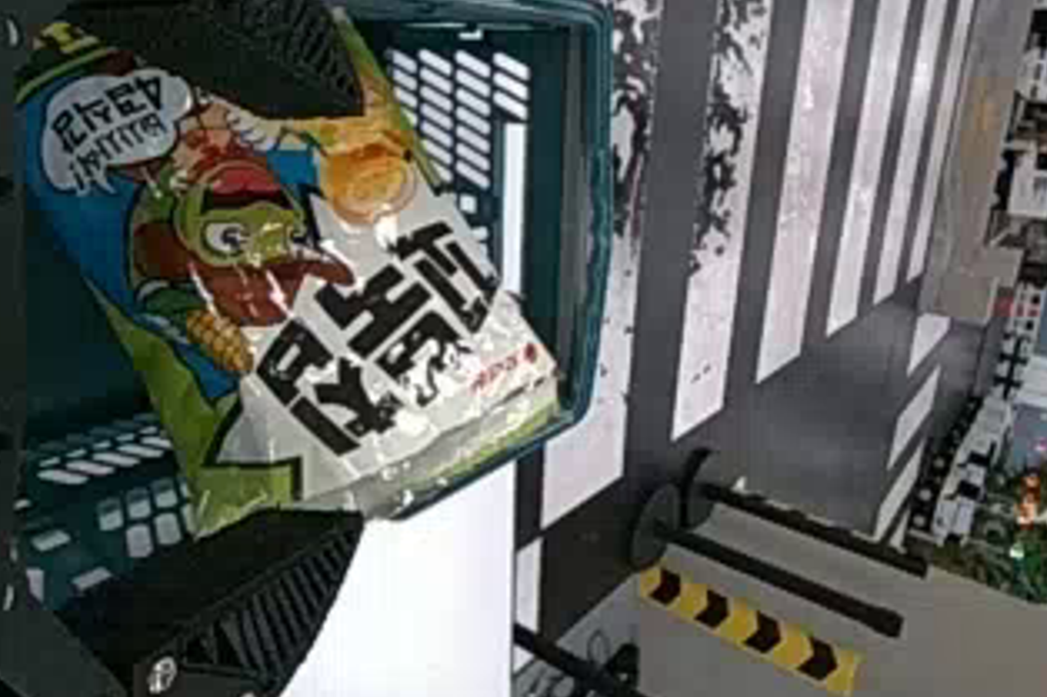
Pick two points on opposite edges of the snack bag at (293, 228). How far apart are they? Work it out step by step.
Real span ≈ 13.3 cm
Edges: (112, 321), (424, 163)
Span in the image = √((424 − 112)² + (321 − 163)²) = 350 px
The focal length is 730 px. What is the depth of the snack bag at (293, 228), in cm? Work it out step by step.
Depth = focal length × real span / span in the image = 730 × 13.3 / 350 = 27.7 cm
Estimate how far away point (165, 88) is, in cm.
25.5
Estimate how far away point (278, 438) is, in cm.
23.9
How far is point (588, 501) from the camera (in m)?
2.22
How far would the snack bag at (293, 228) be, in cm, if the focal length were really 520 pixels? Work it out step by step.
Depth = focal length × real span / span in the image = 520 × 13.3 / 350 = 19.8 cm
